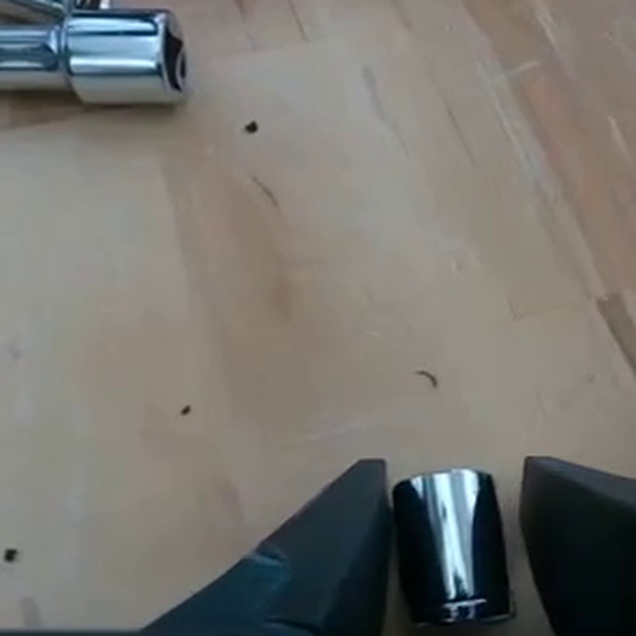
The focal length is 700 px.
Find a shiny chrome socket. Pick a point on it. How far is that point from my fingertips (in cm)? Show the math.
Where the fingertips would meet: pixel (468, 490), depth ≈ 11.0 cm
Shiny chrome socket: pixel (452, 549), depth ≈ 9.7 cm
Ahead = object depth − fingertip depth = 9.7 − 11.0 = -1.3 cm
Right of the fingertips ≈ -0.3 cm
Down from the fingertips ≈ 0.6 cm
Distance = √(ahead² + right² + down²) = √((-1.3)² + (-0.3)² + 0.6²) = 1.5 cm
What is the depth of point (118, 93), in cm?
12.0
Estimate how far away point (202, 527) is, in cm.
9.8
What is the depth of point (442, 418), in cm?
10.7
